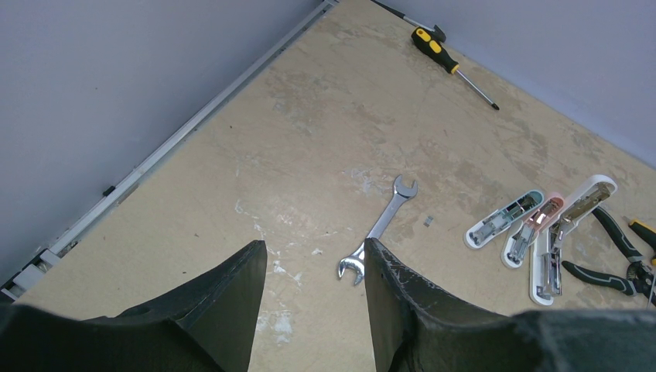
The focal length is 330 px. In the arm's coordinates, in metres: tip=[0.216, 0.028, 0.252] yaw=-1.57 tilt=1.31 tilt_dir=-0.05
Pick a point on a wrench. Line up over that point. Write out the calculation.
Wrench: pixel (351, 263)
Going straight down, the gripper lands at: (282, 312)
Gap right in the picture ~ 0.077 m
Gap up in the picture ~ 0.058 m
Picture right, in the arm's axes = (cos(yaw), sin(yaw)) = (cos(-1.57), sin(-1.57)) = (0.001, -1.000)
Picture up, in the arm's axes = (-sin(yaw), cos(yaw)) = (1.000, 0.001)
Move = gap right * picture right + gap up * picture up = 0.077 * (0.001, -1.000) + 0.058 * (1.000, 0.001) = (0.058, -0.077) m
Goal = tip + move = (0.216, 0.028) + (0.058, -0.077) = (0.274, -0.049) m
Length of the move = sqrt(0.058**2 + (-0.077)**2) = 0.096 m
Lined up already (within 0.02 m)? 0.096 >= 0.02, so no
